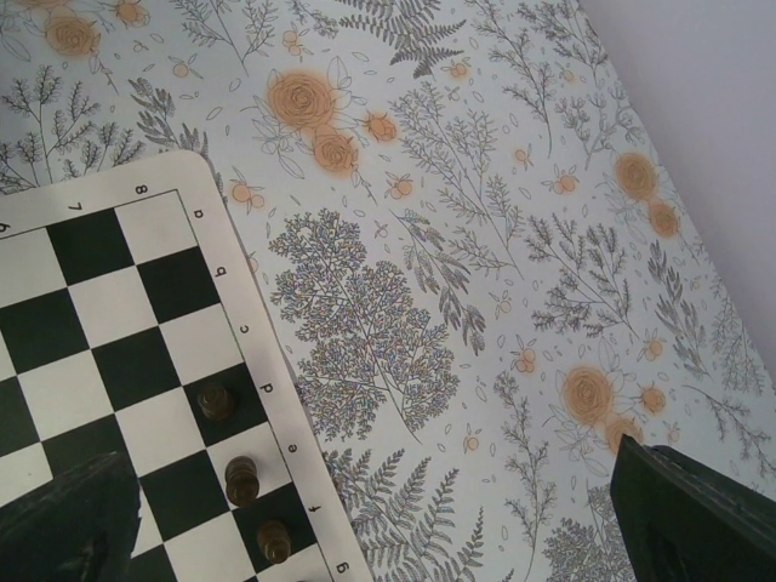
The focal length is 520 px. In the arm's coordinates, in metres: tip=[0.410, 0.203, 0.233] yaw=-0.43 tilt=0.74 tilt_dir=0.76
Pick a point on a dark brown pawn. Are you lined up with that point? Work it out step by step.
Dark brown pawn: pixel (239, 475)
Where the gripper would land if lowered vertically: (270, 440)
Error right in the image ≈ -0.018 m
Error up in the image ≈ -0.017 m
Image right, in the arm's axes = (cos(yaw), sin(yaw)) = (cos(-0.43), sin(-0.43)) = (0.909, -0.417)
Image up, in the arm's axes = (-sin(yaw), cos(yaw)) = (0.417, 0.909)
Move = error right × image right + error up × image up = -0.018 × (0.909, -0.417) + (-0.017) × (0.417, 0.909) = (-0.023, -0.008) m
New position = tip + move = (0.410, 0.203) + (-0.023, -0.008) = (0.387, 0.195) m
Length of the move = √((-0.023)² + (-0.008)²) = 0.024 m
Lined up (within 0.02 m)? 0.024 ≥ 0.02, so no
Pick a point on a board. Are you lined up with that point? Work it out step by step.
Board: pixel (61, 302)
Where the gripper would land if lowered vertically: (270, 440)
Error right in the image ≈ -0.117 m
Error up in the image ≈ 0.074 m
Image right, in the arm's axes = (cos(yaw), sin(yaw)) = (cos(-0.43), sin(-0.43)) = (0.909, -0.417)
Image up, in the arm's axes = (-sin(yaw), cos(yaw)) = (0.417, 0.909)
Move = error right × image right + error up × image up = -0.117 × (0.909, -0.417) + 0.074 × (0.417, 0.909) = (-0.075, 0.116) m
New position = tip + move = (0.410, 0.203) + (-0.075, 0.116) = (0.335, 0.319) m
Length of the move = √((-0.075)² + 0.116²) = 0.138 m
Lined up (within 0.02 m)? 0.138 ≥ 0.02, so no
